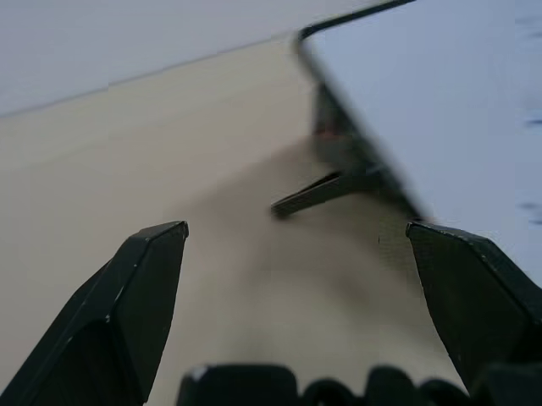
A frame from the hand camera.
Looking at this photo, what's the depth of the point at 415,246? Somewhere near 102 millimetres.
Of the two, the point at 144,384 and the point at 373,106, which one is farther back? The farther one is the point at 373,106.
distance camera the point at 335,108 Approximately 164 millimetres.
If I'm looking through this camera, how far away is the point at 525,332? Close to 60 millimetres.
